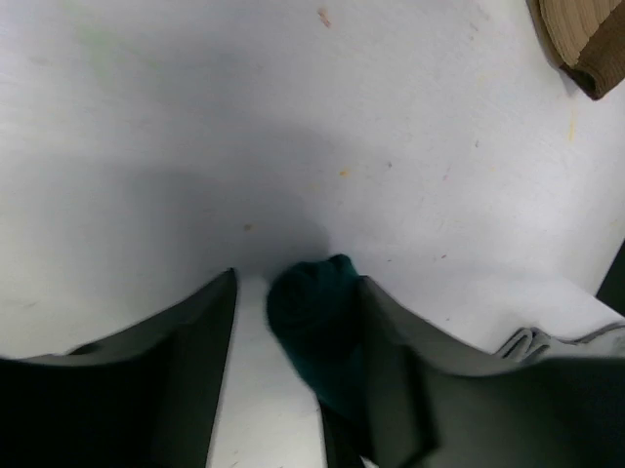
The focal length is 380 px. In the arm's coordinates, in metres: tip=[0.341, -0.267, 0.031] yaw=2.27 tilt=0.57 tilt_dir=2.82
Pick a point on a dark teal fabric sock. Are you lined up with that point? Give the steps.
Dark teal fabric sock: at (313, 317)
Going straight down, the gripper lands at: (295, 281)
Gap right in the image ≈ 0.000 m
Gap up in the image ≈ -0.006 m
Image right, in the arm's axes = (cos(yaw), sin(yaw)) = (cos(2.27), sin(2.27)) = (-0.644, 0.765)
Image up, in the arm's axes = (-sin(yaw), cos(yaw)) = (-0.765, -0.644)
Move = gap right × image right + gap up × image up = 0.000 × (-0.644, 0.765) + (-0.006) × (-0.765, -0.644) = (0.005, 0.004) m
Goal = tip + move = (0.341, -0.267) + (0.005, 0.004) = (0.346, -0.263) m
Distance to move = √(0.005² + 0.004²) = 0.006 m
Lined up (within 0.02 m)? 0.006 < 0.02, so yes
